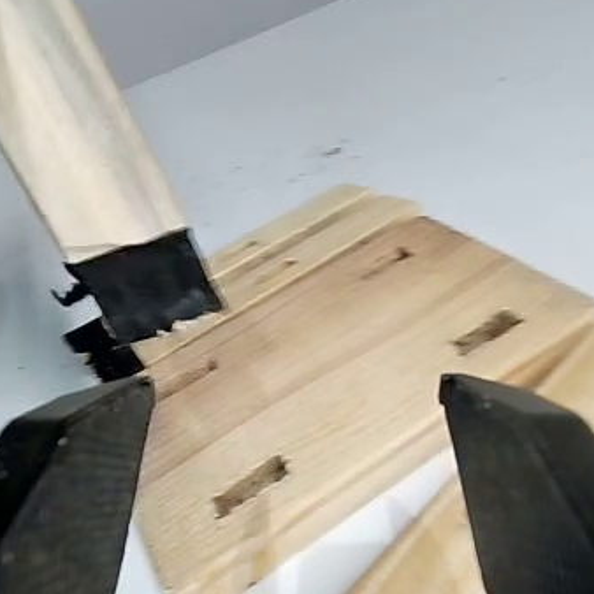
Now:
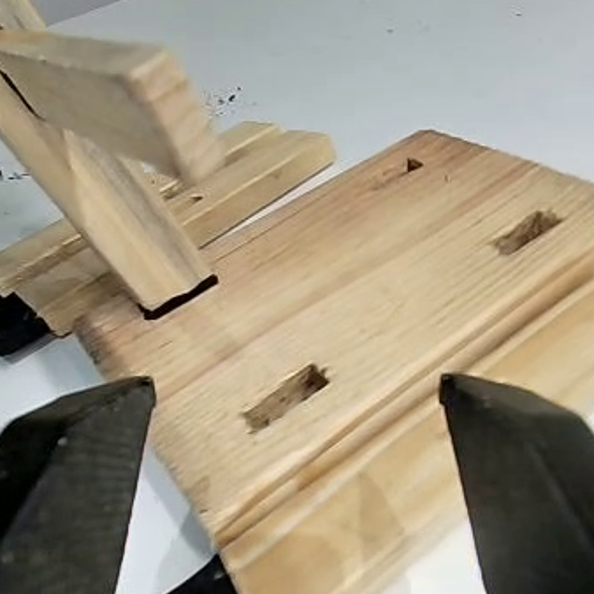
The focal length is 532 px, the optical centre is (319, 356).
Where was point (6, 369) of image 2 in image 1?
hidden
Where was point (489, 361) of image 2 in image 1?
hidden
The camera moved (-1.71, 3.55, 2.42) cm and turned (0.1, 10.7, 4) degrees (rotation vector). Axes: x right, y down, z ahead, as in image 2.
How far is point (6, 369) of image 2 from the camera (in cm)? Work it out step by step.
Match in image 1: hidden, so can't triangulate
Depth ≈ 26.7 cm
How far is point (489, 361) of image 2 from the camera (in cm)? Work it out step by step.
Match in image 1: hidden, so can't triangulate
Depth ≈ 19.1 cm
